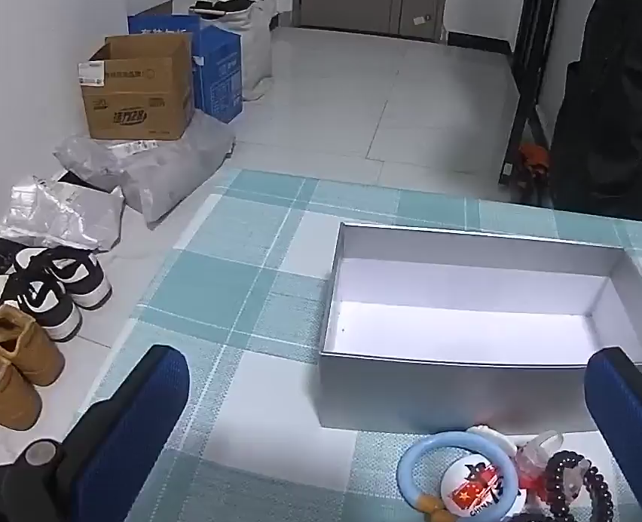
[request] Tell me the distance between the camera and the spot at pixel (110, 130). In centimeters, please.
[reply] 105.0 centimeters
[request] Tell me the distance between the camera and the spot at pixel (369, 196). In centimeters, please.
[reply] 39.8 centimeters
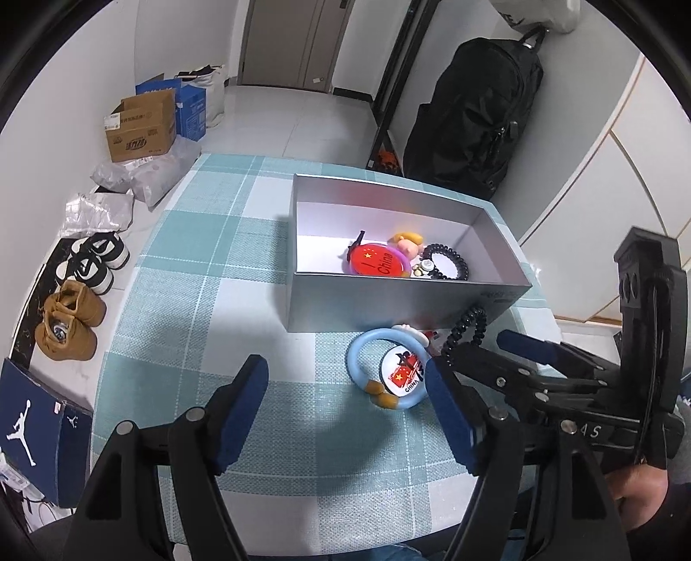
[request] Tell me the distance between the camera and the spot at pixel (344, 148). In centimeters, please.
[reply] 122.9 centimeters
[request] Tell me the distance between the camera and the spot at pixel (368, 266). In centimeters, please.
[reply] 19.9 centimeters
